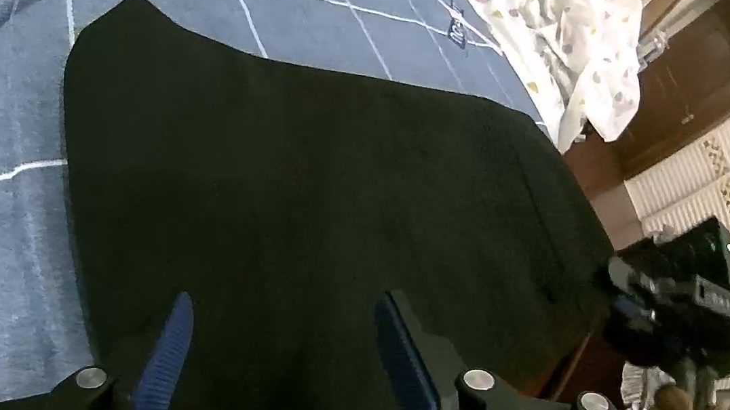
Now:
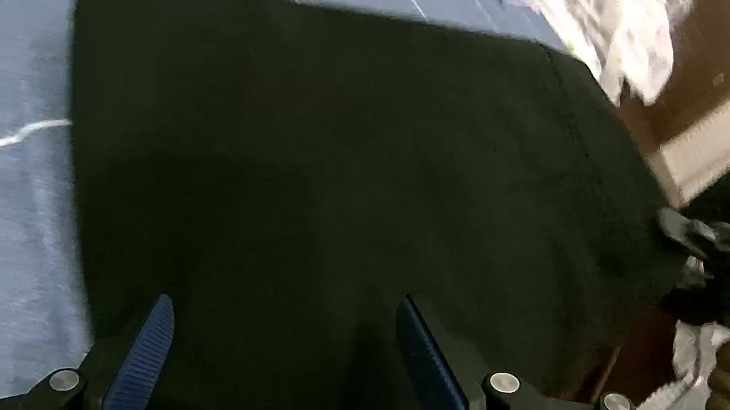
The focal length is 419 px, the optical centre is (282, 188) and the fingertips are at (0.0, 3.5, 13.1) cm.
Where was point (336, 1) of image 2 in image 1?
[305, 56]
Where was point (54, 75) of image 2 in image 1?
[44, 119]
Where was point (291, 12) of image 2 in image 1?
[264, 67]
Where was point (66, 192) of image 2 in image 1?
[54, 226]
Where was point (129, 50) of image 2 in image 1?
[113, 102]
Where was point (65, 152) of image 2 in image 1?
[56, 188]
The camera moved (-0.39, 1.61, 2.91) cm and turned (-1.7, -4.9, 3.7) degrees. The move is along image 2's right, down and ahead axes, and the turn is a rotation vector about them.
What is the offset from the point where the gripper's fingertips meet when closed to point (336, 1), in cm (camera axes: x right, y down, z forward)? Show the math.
Match in image 1: (305, 56)
Lens distortion: too large to triangulate
Depth by eye ≈ 25.8 cm
Right of the camera ≈ 3.6 cm
Down from the camera ≈ -12.6 cm
Offset = (right, down, depth) - fingertips = (3.6, -12.6, 25.8) - (0.0, 3.5, 13.1) = (3.6, -16.1, 12.7) cm
Would closing now pinch that exact spot? no
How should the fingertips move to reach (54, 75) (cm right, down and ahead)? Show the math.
Match in image 1: (44, 119)
Lens distortion: too large to triangulate
Depth by eye ≈ 15.4 cm
Right of the camera ≈ -9.7 cm
Down from the camera ≈ -4.8 cm
Offset = (right, down, depth) - fingertips = (-9.7, -4.8, 15.4) - (0.0, 3.5, 13.1) = (-9.7, -8.3, 2.3) cm
Would closing now pinch that exact spot? no
